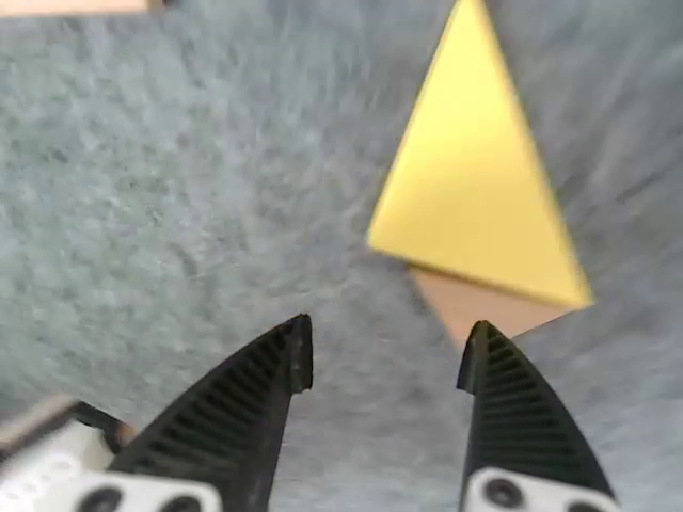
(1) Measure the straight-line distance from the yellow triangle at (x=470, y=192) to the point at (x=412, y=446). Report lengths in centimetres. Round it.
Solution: ~11 centimetres
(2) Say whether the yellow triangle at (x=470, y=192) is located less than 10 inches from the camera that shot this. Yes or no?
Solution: yes
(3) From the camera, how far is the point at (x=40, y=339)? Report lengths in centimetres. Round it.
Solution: ~17 centimetres
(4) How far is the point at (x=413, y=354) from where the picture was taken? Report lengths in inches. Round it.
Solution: ~6 inches
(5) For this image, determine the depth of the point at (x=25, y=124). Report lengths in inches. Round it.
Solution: ~5 inches
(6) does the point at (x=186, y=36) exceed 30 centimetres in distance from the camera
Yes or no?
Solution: no
